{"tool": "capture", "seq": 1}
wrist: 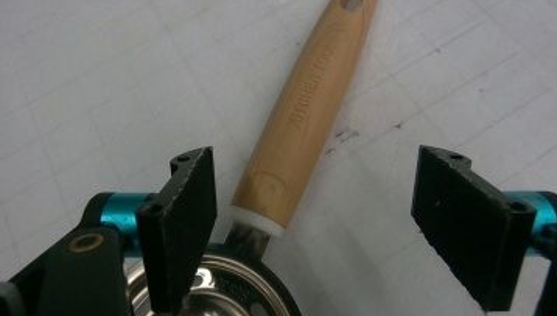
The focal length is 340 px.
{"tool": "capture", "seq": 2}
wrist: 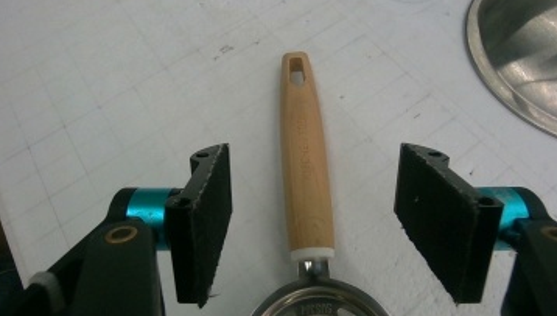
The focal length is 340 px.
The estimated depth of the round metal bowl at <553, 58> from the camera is 19.6 cm.
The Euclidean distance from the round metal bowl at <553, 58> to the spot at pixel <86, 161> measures 27.9 cm.
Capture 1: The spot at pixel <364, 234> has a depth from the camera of 12.2 cm.
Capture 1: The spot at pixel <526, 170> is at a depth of 12.4 cm.
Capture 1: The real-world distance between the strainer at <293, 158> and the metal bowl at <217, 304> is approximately 5.1 cm.
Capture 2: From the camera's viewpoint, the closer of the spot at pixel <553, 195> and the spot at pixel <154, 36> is the spot at pixel <553, 195>.
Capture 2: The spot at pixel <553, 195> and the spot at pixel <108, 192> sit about 23.4 cm from each other.
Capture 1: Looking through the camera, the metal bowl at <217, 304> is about 10.1 cm away.
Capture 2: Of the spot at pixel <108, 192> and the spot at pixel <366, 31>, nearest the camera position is the spot at pixel <108, 192>.
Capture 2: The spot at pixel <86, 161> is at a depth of 19.6 cm.
